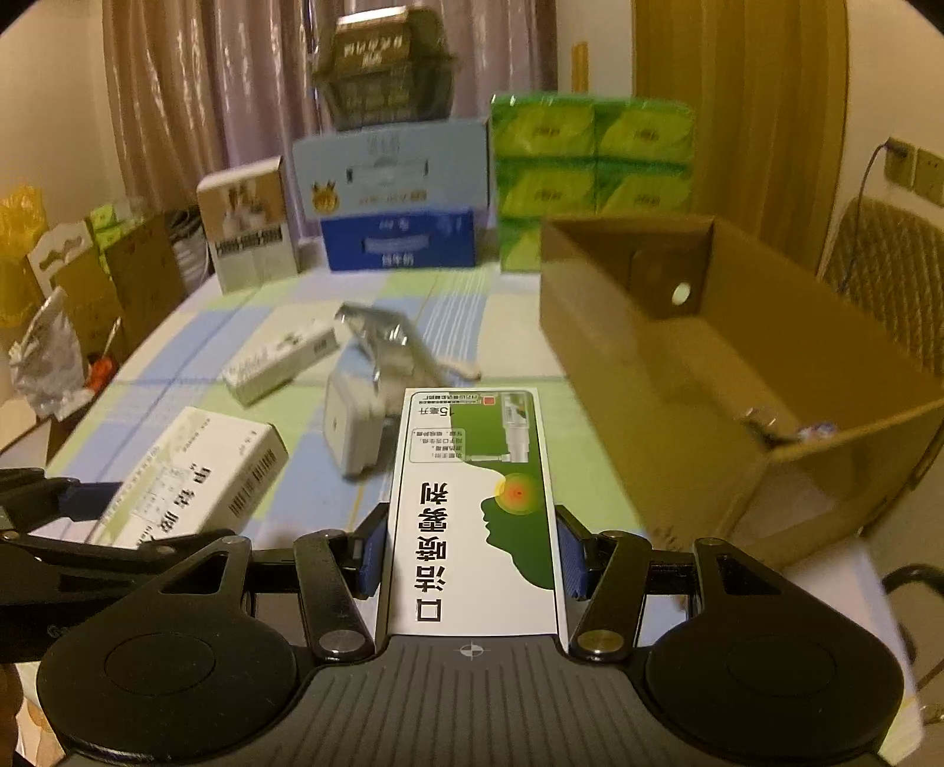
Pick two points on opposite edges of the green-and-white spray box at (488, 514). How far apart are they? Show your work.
Real span ≈ 4.6 cm
Edges: (392, 511), (555, 517)
Span in pixels = √((555 − 392)² + (517 − 511)²) = 163 px
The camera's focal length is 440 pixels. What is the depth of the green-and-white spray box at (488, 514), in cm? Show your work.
Depth = focal length × real span / span in pixels = 440 × 4.6 / 163 = 12.4 cm
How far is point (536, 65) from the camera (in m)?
1.112
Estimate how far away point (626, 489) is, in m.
0.287
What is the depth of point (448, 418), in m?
0.150
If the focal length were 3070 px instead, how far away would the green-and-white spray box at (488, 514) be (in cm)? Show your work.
Depth = focal length × real span / span in pixels = 3070 × 4.6 / 163 = 86.6 cm
